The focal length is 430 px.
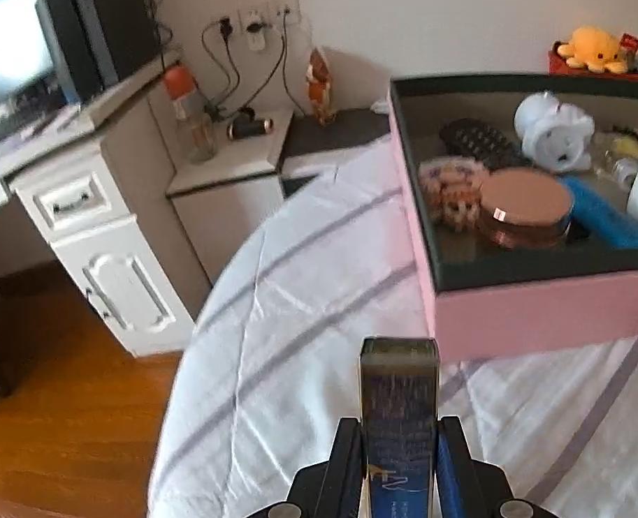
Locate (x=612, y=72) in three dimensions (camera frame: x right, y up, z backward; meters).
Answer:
(0.759, 0.549, -0.898)

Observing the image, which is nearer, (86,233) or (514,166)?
(514,166)

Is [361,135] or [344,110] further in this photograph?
[344,110]

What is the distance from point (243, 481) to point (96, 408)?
121.5 cm

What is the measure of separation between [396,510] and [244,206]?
3.284 feet

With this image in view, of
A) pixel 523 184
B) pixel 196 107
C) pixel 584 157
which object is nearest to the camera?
pixel 523 184

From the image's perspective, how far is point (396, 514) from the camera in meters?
0.108

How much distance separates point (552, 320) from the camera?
0.163m

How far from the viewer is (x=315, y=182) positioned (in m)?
0.332

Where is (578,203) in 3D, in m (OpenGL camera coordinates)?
(0.146, 0.037, -0.215)

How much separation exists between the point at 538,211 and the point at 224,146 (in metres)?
1.059

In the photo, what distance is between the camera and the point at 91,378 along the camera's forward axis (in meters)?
1.223

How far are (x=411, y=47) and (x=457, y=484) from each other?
4.166 ft

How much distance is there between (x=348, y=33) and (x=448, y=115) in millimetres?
951

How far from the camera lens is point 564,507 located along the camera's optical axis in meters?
0.120

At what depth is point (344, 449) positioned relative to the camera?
0.315ft

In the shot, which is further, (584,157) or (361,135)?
(361,135)

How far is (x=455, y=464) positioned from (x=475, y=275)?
8.5cm

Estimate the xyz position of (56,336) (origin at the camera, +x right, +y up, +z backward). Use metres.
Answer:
(-1.025, -0.252, -1.423)

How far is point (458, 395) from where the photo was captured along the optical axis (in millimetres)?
169

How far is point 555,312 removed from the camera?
15.9 cm

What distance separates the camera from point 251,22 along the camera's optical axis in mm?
1099

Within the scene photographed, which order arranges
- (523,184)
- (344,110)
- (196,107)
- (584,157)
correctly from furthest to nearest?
1. (344,110)
2. (196,107)
3. (584,157)
4. (523,184)
